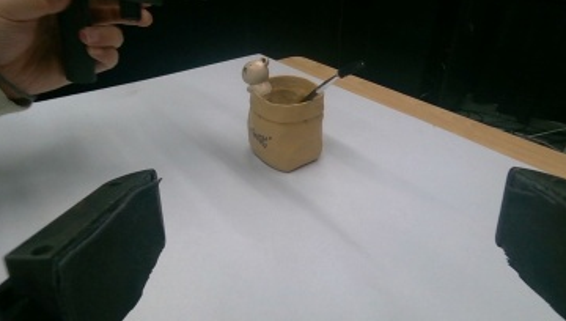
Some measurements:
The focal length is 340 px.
Depth of point (538, 114) from the viewer, in inches?
69.5in
Estimate the distance between the camera and point (536, 299). Use inches.
9.0in
how about point (250, 257), is it farther than 18in from the camera
Yes or no?
no
Distance from camera: which is greater, point (406, 247) or point (359, 99)?
point (359, 99)
